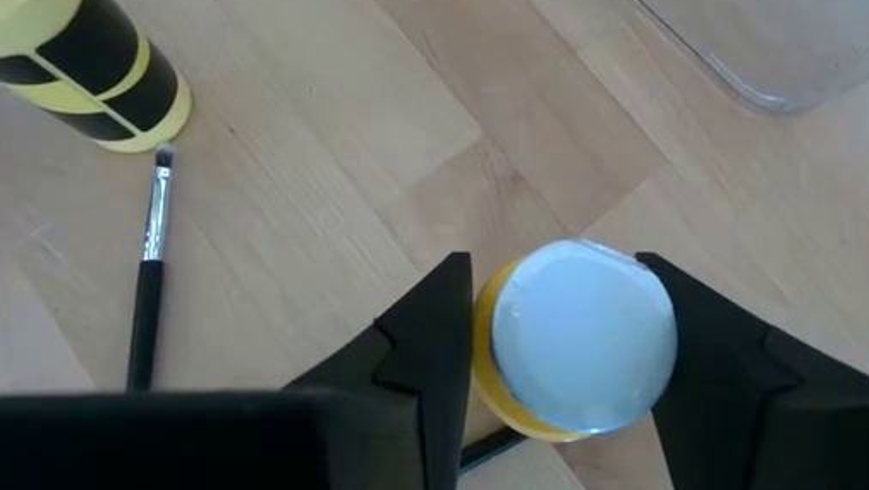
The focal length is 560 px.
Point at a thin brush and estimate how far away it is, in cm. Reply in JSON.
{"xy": [151, 270], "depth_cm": 16.7}
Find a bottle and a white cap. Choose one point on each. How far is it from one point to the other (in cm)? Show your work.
Bottle: pixel (52, 40), depth ≈ 12.6 cm
White cap: pixel (583, 313), depth ≈ 7.8 cm
Gap in the image plane ≈ 12.4 cm
Depth gap = 12.6 - 7.8 = 4.8 cm
Distance = √(gap in the image plane² + depth gap²) = √(12.4² + 4.8²) = 13.3 cm
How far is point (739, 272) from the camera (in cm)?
19.3
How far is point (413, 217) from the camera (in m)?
0.19
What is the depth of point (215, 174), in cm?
18.2
